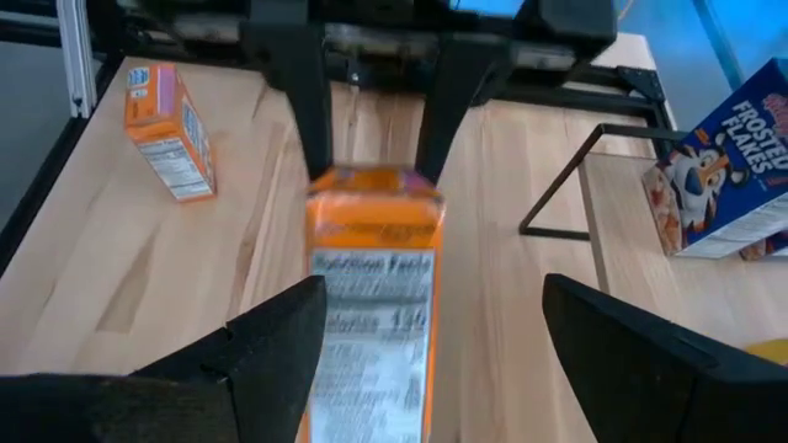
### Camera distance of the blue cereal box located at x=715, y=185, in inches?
10.0 inches

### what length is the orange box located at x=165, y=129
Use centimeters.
13.7 centimeters

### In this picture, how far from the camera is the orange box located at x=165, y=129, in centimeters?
33.9 centimeters

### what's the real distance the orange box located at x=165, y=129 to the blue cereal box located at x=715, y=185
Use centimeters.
41.7 centimeters

